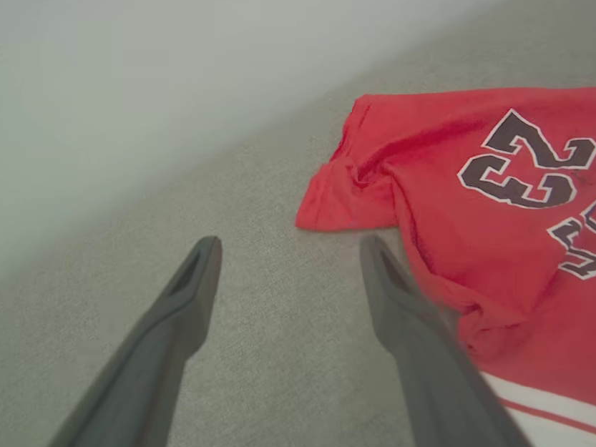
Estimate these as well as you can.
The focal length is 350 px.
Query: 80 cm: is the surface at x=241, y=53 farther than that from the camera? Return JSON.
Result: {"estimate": false}
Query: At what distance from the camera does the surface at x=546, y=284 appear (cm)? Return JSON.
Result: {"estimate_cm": 21.5}
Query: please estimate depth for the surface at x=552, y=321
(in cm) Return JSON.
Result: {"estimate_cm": 21.0}
